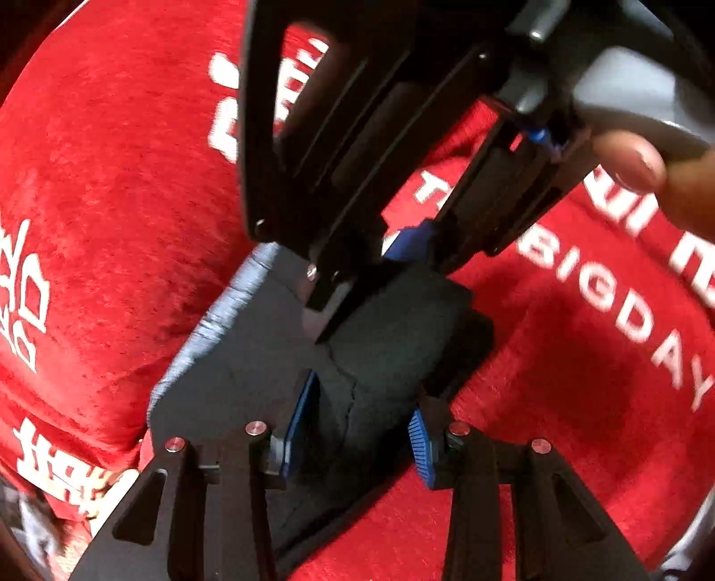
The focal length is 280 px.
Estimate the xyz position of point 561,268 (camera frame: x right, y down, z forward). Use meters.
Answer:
(0.139, -0.024, 0.151)

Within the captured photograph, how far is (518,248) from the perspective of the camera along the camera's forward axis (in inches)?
6.75

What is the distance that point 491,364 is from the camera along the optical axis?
0.482 feet

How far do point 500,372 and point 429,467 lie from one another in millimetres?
101

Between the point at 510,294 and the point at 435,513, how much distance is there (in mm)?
144

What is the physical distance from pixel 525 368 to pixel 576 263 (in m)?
0.087

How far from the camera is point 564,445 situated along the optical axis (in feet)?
0.352

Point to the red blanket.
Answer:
(112,179)

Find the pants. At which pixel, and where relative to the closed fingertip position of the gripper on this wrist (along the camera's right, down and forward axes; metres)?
(380,340), offset (0.009, -0.019, -0.014)

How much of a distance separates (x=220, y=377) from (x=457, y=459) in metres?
0.148

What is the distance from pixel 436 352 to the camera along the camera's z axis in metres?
0.108

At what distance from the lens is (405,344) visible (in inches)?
4.37

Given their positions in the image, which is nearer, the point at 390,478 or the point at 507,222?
the point at 507,222

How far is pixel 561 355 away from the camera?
0.429 feet

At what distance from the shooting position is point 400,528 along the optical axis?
0.122 meters

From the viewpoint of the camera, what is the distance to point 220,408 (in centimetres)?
14.1

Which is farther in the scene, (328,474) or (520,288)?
(520,288)

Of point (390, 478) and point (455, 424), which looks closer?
point (455, 424)

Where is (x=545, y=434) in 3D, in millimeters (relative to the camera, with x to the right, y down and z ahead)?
(105, 73, 115)
